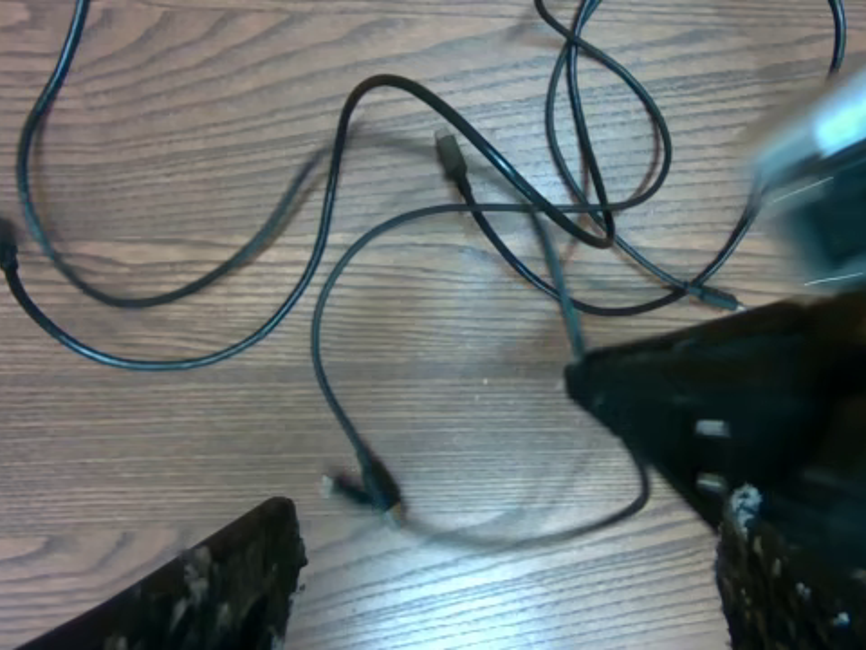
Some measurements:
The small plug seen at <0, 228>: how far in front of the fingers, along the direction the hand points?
About 22.9 cm.

